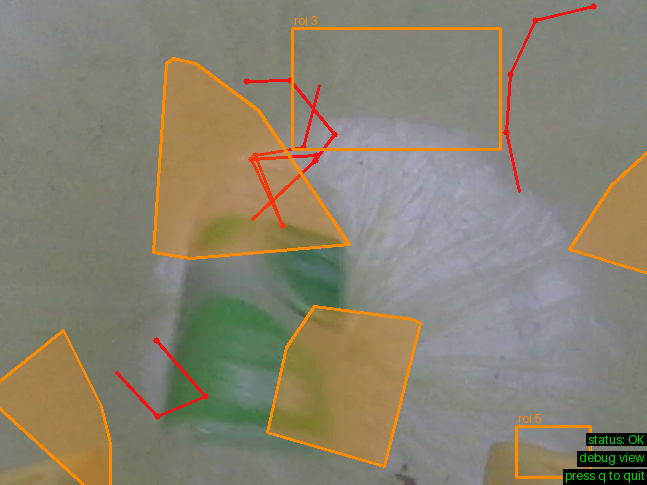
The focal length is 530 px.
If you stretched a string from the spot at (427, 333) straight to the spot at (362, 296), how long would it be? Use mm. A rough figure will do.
34 millimetres
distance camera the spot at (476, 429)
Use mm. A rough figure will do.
237 millimetres
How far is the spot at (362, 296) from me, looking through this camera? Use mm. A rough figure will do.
238 millimetres
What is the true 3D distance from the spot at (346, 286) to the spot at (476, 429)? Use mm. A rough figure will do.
88 millimetres
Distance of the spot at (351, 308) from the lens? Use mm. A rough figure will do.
238 millimetres
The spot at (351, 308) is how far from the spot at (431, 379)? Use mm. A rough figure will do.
48 millimetres
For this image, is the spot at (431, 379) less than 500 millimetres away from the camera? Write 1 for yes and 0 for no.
1
